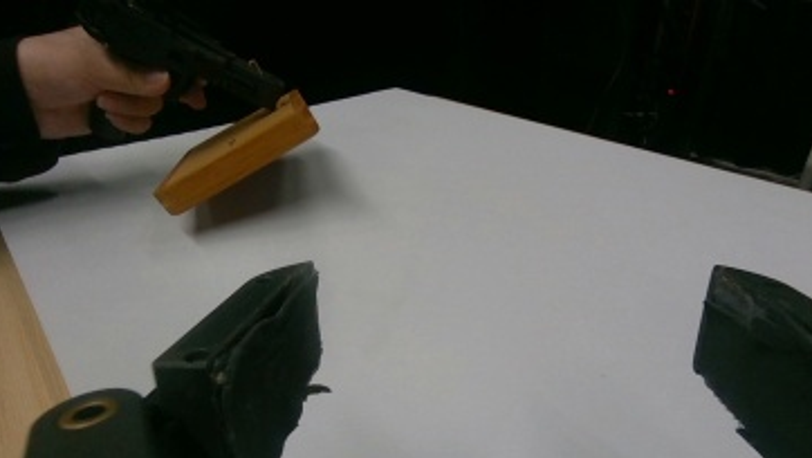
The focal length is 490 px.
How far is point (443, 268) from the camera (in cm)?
32.1
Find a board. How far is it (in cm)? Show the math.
Location: (238, 153)
Endpoints: (159, 198), (308, 109)
Span in the image = √((308 - 159)² + (198 - 109)²) = 174 px
Actual span ≈ 12.2 cm
Distance from the camera = focal length × actual span / span in the image = 490 × 12.2 / 174 = 34.4 cm
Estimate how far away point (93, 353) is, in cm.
25.4
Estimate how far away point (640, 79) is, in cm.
200.3
